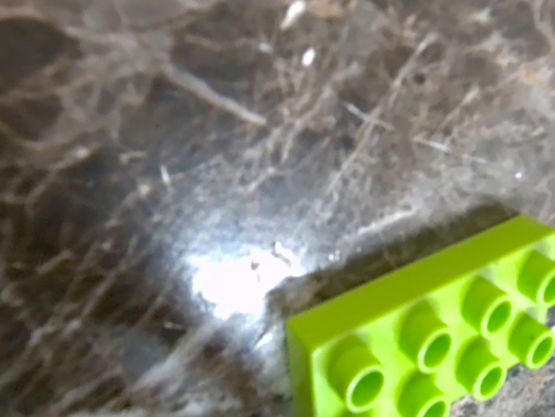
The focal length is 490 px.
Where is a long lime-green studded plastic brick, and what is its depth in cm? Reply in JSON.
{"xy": [419, 339], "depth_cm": 9.0}
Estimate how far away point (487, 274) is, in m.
0.099
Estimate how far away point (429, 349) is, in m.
0.095
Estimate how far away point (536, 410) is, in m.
0.153
